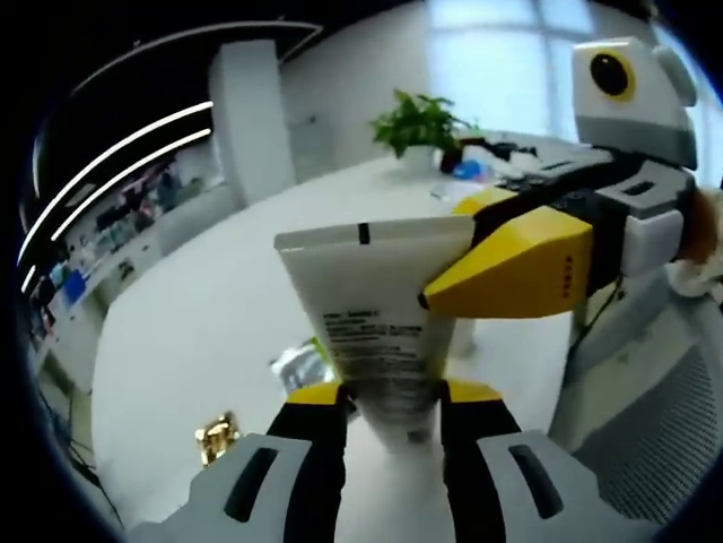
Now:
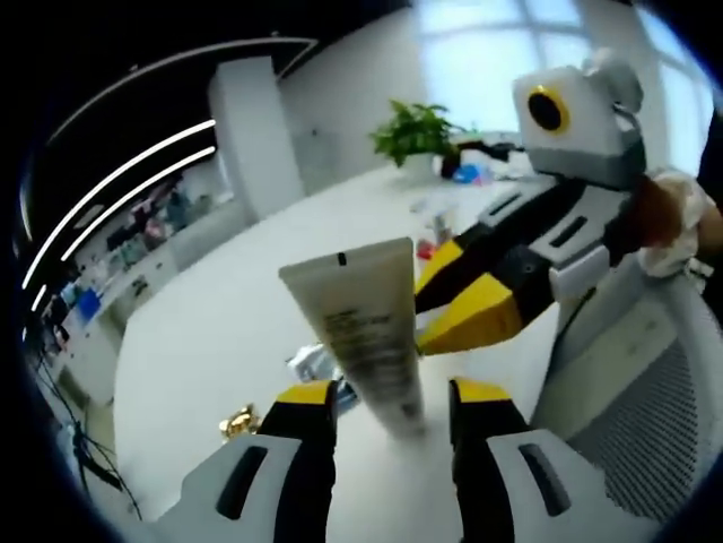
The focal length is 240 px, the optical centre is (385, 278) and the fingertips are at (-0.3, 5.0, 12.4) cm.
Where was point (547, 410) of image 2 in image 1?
[558, 426]
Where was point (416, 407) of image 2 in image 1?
[426, 433]
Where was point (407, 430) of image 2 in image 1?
[410, 451]
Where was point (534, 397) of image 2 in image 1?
[549, 414]
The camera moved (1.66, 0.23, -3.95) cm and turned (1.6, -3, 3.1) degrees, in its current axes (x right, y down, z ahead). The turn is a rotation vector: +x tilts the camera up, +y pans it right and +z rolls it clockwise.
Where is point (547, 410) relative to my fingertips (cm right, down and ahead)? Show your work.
Match in image 1: (558, 426)
Lens distortion: too large to triangulate
Depth by eye ≈ 17.5 cm
Right of the camera ≈ 16.4 cm
Down from the camera ≈ 13.3 cm
From the fingertips = (right, down, depth) − fingertips = (16.4, 13.3, 17.5) − (-0.3, 5.0, 12.4) = (16.7, 8.3, 5.1) cm
Would closing now pinch that exact spot? no
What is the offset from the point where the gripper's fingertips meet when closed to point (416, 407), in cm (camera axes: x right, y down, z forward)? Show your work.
Match in image 1: (426, 433)
Lens distortion: too large to triangulate
Depth by eye ≈ 16.1 cm
Right of the camera ≈ 2.3 cm
Down from the camera ≈ 9.7 cm
From the fingertips = (right, down, depth) − fingertips = (2.3, 9.7, 16.1) − (-0.3, 5.0, 12.4) = (2.6, 4.7, 3.7) cm
Would closing now pinch that exact spot? no
